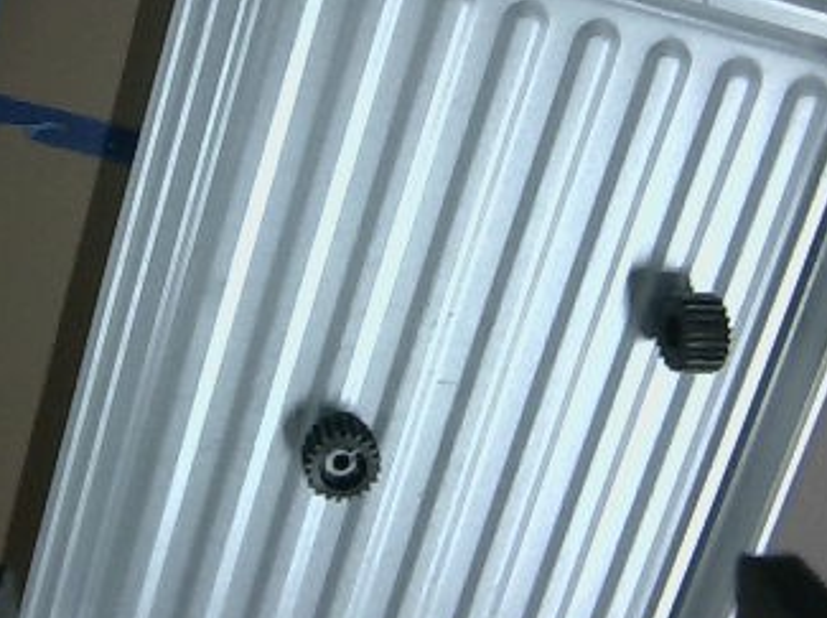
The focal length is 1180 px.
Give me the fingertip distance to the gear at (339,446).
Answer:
164 mm
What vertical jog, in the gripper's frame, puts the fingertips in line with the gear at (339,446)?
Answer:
38 mm down
